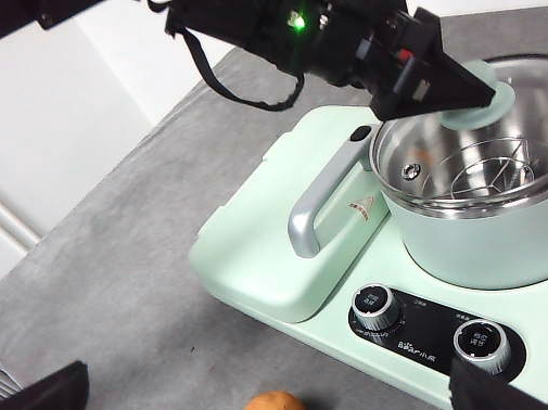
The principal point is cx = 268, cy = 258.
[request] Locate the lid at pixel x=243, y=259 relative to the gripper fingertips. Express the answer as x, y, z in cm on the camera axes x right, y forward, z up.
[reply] (-2.4, 34.0, 2.9)
